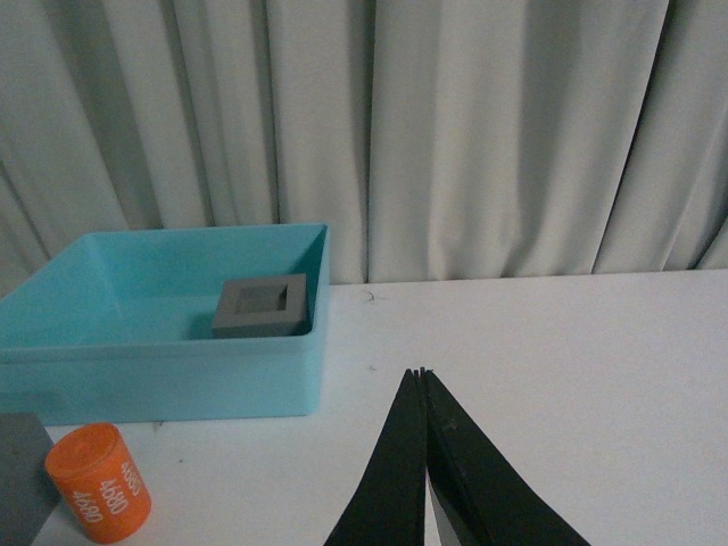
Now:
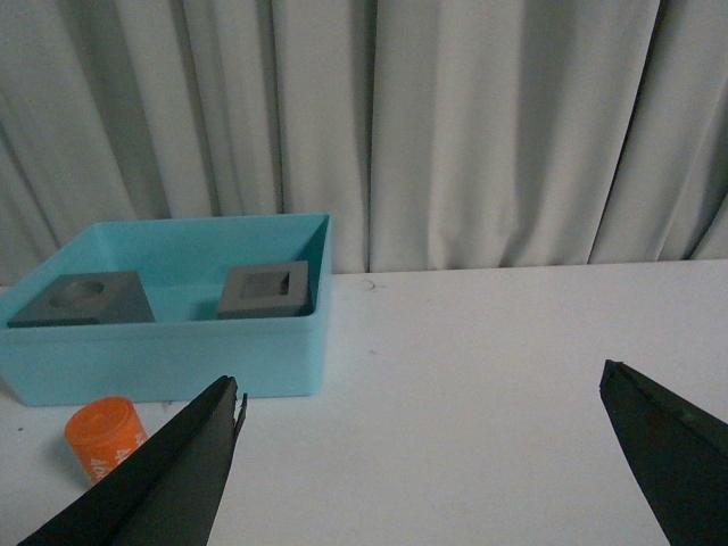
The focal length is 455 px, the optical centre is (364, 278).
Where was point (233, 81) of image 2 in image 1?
[228, 88]
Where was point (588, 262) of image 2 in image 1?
[592, 272]
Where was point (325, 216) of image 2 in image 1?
[323, 227]
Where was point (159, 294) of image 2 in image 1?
[152, 305]
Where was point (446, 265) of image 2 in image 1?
[447, 276]
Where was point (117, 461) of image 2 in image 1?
[102, 493]
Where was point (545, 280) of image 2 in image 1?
[548, 291]
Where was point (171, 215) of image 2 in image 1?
[163, 224]
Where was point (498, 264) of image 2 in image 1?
[500, 274]
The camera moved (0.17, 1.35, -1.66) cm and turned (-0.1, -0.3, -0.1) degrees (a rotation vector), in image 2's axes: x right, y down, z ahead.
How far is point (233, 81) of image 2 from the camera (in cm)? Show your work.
Match in image 1: (228, 88)
Lens distortion: small
Without the rotation = (228, 88) rotated by (0.1, 0.3, 0.1) degrees = (231, 87)
Parallax in y = 87 − 81 = 6 px, too small to triangulate
Estimated depth ≈ 50.2 cm
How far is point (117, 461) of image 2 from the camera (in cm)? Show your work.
Match in image 1: (102, 493)
Lens distortion: small
Without the rotation = (102, 493) rotated by (0.1, 0.3, 0.1) degrees = (105, 491)
Parallax in y = 491 − 461 = 30 px
Pixels from centre = 491 − 278 = 213 px
Depth = (focal length × move down − pixels from centre × move ahead) / parallax = (455 × 1.35 − 213 × (-1.66)) / 30 = (614.25 − (-353.58)) / 30 = 967.83 / 30 = 32.3 cm
